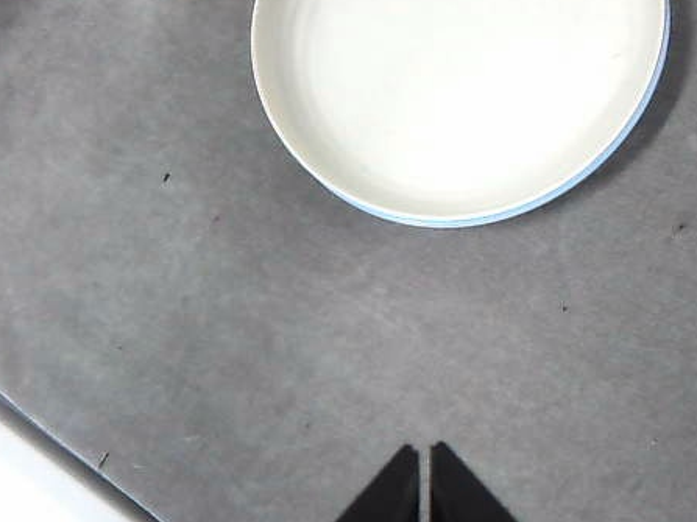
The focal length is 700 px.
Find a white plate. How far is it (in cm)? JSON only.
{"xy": [459, 66], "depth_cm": 36.6}
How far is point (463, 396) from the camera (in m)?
0.333
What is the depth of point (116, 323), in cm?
38.8
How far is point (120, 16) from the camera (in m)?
0.434
